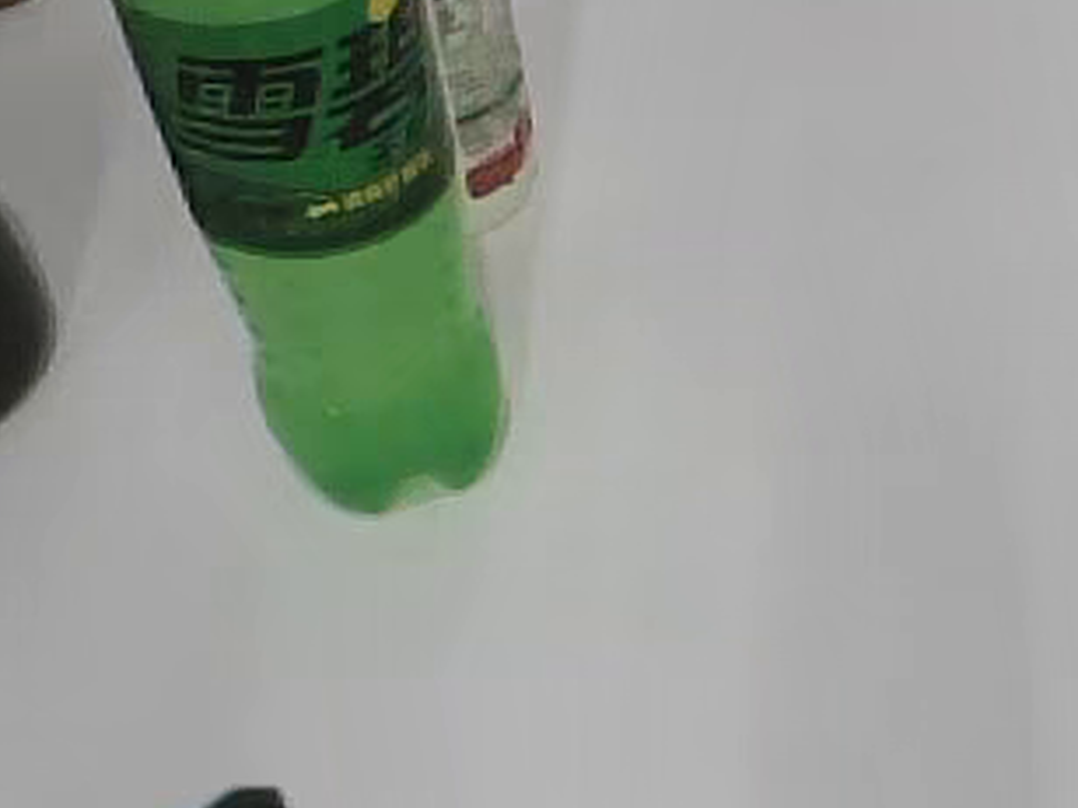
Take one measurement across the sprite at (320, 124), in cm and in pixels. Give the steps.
Real size ≈ 5.4 cm
Opposite edges: (176, 164), (439, 92)
Size in pixels = √((439 − 176)² + (164 − 92)²) = 273 px
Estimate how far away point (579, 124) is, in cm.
51.1
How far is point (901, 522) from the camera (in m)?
0.420
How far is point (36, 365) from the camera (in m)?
0.455
